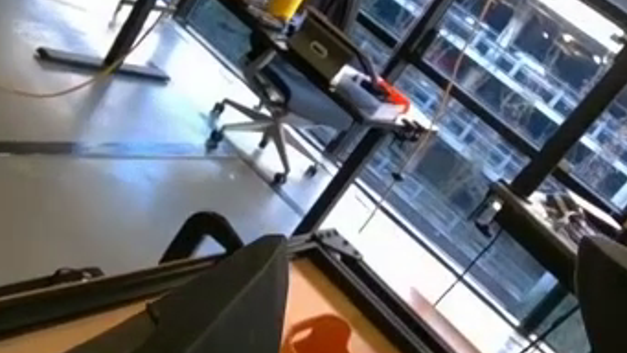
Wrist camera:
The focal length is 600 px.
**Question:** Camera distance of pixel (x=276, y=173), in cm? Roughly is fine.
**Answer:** ~330 centimetres

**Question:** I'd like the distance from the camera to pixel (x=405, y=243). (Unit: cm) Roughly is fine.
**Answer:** ~330 centimetres

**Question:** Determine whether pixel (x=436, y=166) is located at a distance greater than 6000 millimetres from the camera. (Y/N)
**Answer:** N

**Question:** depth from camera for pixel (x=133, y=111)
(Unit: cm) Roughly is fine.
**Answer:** ~296 centimetres

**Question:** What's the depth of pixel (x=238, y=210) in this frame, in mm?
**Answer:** ~2748 millimetres

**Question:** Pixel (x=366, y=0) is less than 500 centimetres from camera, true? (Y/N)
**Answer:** Y

